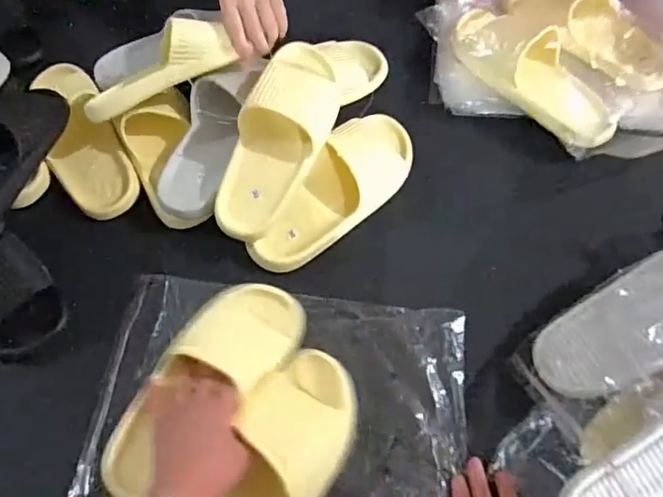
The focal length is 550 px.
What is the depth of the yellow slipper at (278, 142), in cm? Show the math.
Opposite edges: (321, 54), (223, 232)
Real span across the line of sight ~ 24.7 cm
Span in pixels = sqrt((321 - 223)**2 + (232 - 54)**2) = 203 px
Distance from the camera = focal length * real span / span in pixels = 550 * 24.7 / 203 = 66.9 cm
